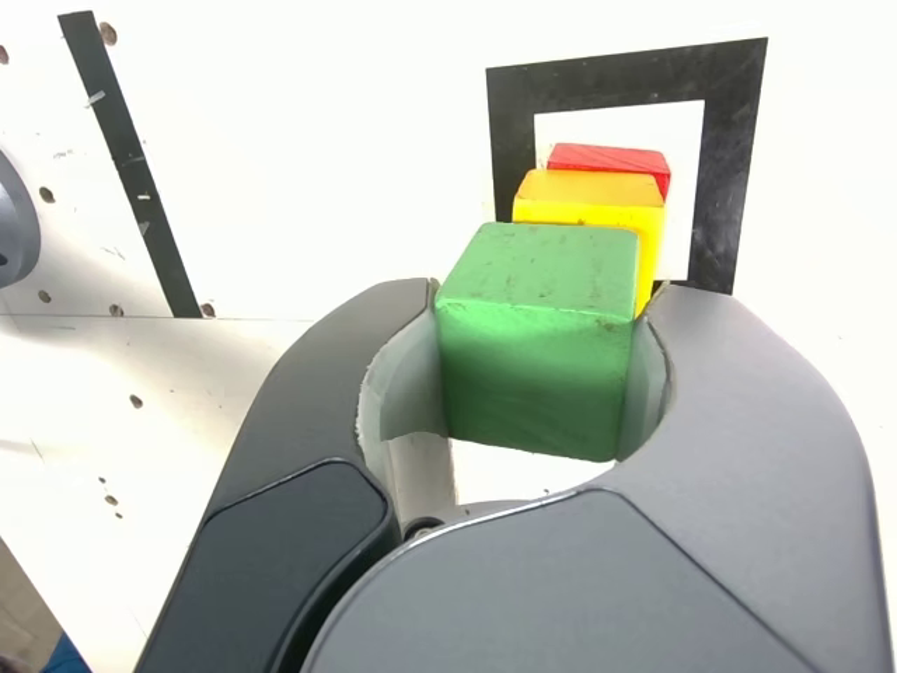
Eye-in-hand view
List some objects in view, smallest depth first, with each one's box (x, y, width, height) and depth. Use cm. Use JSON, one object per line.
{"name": "yellow wooden block", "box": [513, 170, 151, 145], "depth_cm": 13.9}
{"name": "red wooden block", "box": [548, 143, 122, 57], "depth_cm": 19.1}

